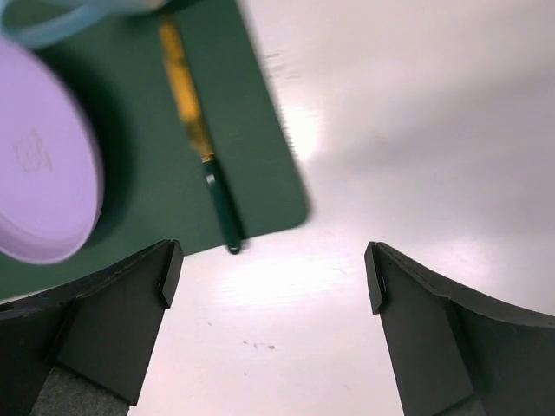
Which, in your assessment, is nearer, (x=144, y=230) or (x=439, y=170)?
(x=439, y=170)

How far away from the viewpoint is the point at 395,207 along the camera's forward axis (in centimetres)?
25.5

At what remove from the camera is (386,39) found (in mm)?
226

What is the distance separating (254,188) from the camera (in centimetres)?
27.9

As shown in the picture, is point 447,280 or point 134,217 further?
point 134,217

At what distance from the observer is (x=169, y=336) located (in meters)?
0.350

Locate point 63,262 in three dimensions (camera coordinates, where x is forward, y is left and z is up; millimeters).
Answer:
(356, 234, -60)

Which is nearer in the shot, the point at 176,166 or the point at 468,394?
the point at 468,394

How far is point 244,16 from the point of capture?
0.799ft

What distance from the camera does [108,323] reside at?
0.313 feet

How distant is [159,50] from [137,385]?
0.797 feet

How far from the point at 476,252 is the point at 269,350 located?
201 millimetres

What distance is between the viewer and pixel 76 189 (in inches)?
12.27

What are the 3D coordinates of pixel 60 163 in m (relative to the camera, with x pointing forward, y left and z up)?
(0.308, 0.206, 0.039)

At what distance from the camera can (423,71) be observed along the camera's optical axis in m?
0.225

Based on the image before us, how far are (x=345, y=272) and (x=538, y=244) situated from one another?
0.139 metres

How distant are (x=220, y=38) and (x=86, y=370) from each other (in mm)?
235
